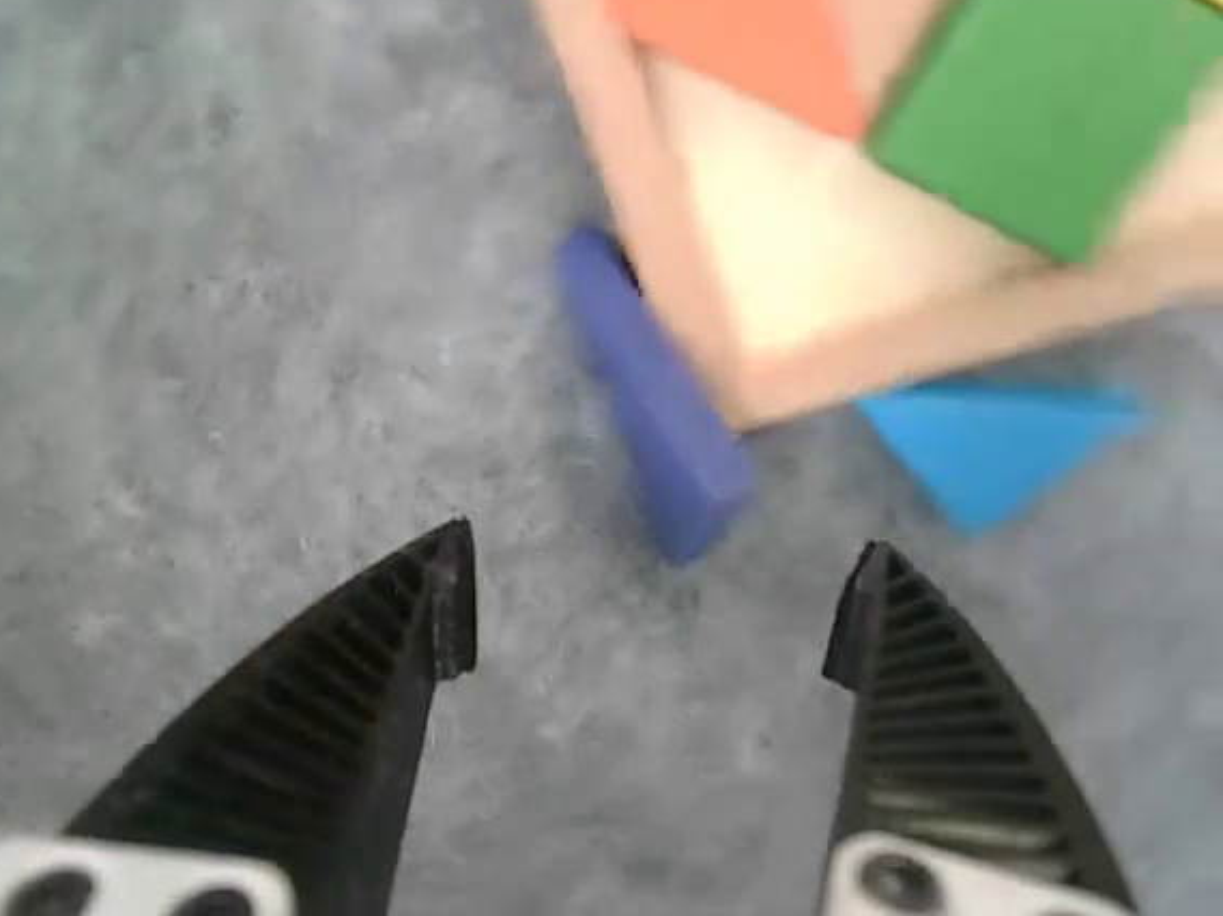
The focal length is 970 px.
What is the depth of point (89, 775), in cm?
20.9
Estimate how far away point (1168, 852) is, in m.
0.226
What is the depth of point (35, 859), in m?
0.072
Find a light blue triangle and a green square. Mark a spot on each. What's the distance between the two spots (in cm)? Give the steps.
Light blue triangle: at (985, 444), depth: about 16.3 cm
Green square: at (1065, 65), depth: about 13.0 cm
Difference in the image plane: about 5.2 cm
Depth difference = 16.3 - 13.0 = 3.3 cm
Straight-line distance = sqrt(difference in the image plane^2 + depth difference^2) = sqrt(5.2^2 + 3.3^2) = 6.2 cm
